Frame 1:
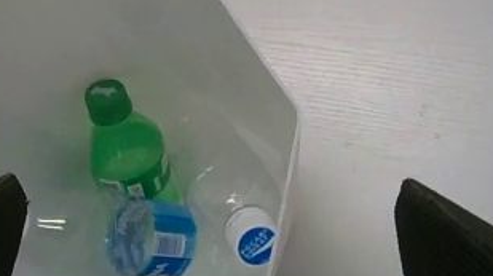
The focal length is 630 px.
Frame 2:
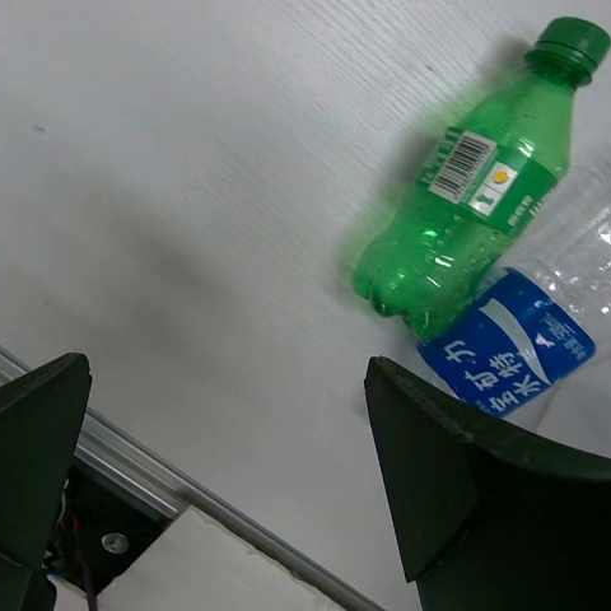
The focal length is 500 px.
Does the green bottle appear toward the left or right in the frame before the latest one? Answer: left
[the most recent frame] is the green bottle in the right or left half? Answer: right
